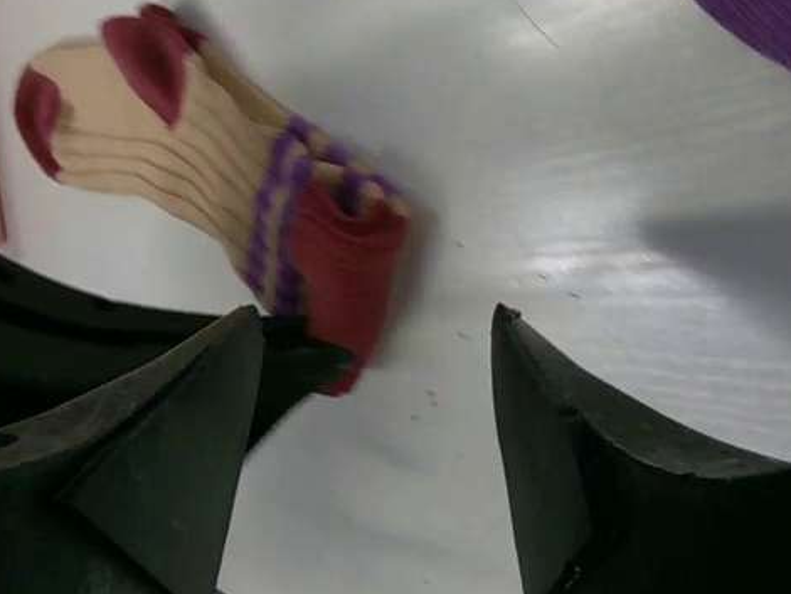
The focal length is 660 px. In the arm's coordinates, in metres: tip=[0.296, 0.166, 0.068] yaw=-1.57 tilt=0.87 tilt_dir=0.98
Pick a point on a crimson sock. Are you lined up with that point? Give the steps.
Crimson sock: at (344, 254)
Going straight down, the gripper lands at: (527, 245)
Offset right in the image: about -0.052 m
Offset up in the image: about -0.012 m
Image right, in the arm's axes = (cos(yaw), sin(yaw)) = (cos(-1.57), sin(-1.57)) = (0.001, -1.000)
Image up, in the arm's axes = (-sin(yaw), cos(yaw)) = (1.000, 0.001)
Move = offset right * image right + offset up * image up = -0.052 * (0.001, -1.000) + (-0.012) * (1.000, 0.001) = (-0.012, 0.052) m
Target = tip + move = (0.296, 0.166) + (-0.012, 0.052) = (0.284, 0.218) m
Length of the move = sqrt((-0.012)^2 + 0.052^2) = 0.053 m
Lined up (within 0.02 m)? 0.053 >= 0.02, so no
